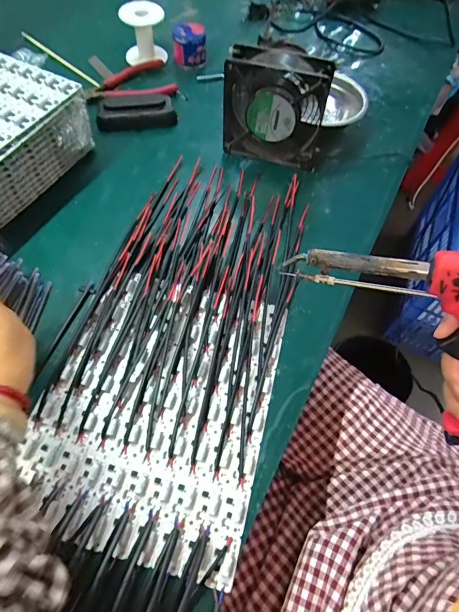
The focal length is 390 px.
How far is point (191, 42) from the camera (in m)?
0.583
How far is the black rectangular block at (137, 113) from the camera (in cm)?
54.0
